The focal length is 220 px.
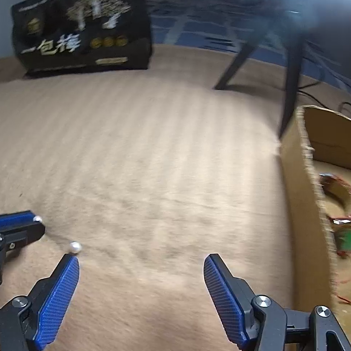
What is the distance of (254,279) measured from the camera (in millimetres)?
144

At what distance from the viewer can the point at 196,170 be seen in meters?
0.203

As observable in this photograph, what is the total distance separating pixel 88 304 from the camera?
0.417 feet

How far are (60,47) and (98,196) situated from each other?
0.896ft

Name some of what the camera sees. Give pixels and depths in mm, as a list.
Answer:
- cardboard box (304, 189): 141 mm

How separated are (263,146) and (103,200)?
0.173m

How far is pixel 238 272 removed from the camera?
0.486ft

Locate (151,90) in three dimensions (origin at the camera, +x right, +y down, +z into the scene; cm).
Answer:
(-2.9, -11.4, 28.2)

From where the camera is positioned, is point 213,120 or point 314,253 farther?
point 213,120

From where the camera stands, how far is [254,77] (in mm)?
328

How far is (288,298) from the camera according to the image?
0.444 ft

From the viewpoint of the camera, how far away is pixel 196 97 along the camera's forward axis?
0.278 m

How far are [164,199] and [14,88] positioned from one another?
0.351 meters

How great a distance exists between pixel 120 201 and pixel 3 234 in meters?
0.099

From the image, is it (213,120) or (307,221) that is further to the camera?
(213,120)

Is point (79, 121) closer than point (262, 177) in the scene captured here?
No

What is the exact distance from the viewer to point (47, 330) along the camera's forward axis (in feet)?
0.182

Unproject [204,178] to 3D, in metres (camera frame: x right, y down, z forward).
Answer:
(0.027, 0.002, 0.198)
